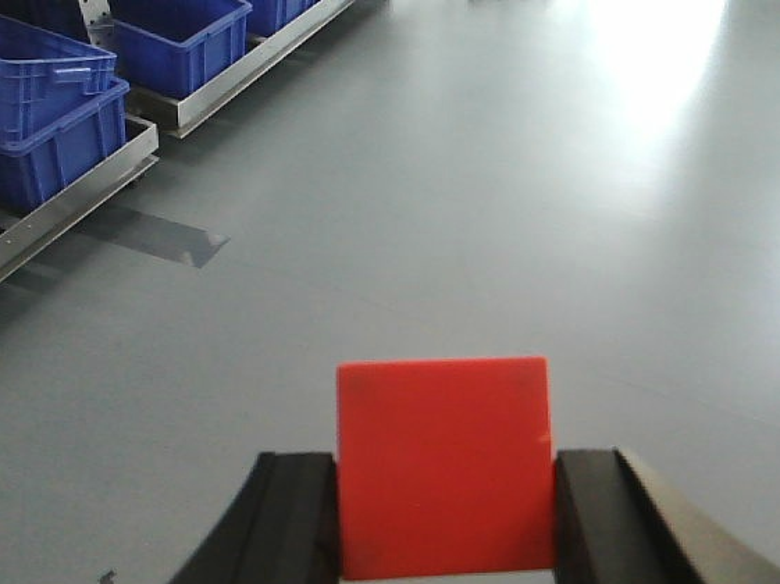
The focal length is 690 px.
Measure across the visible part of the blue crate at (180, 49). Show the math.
True span ≈ 35.0 cm
Endpoints: (117, 49), (244, 49)
Span in the image = 244 - 117 = 127 px
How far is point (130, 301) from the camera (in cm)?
157.2
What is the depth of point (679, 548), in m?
0.092
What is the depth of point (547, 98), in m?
2.422
